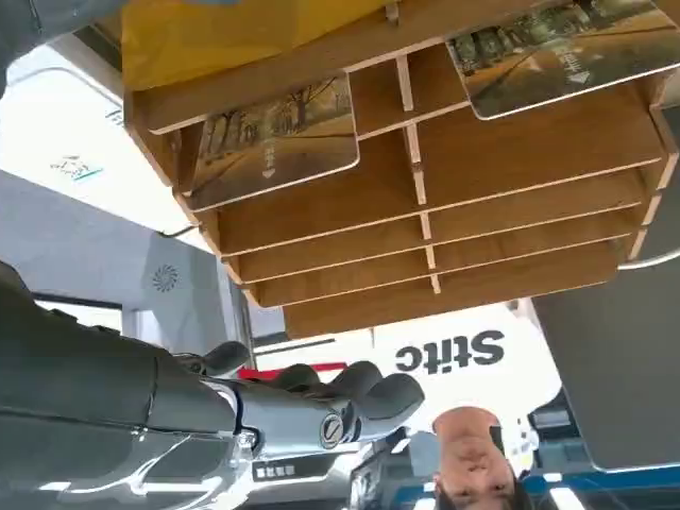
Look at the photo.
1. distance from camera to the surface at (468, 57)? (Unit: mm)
156mm.
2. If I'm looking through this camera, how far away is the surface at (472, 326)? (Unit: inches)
40.7in.
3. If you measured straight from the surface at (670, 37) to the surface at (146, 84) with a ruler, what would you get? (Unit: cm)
17.9cm.
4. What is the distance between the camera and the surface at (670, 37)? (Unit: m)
0.143m.
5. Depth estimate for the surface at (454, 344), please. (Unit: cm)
103.3cm.
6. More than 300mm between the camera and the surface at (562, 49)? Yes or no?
No.
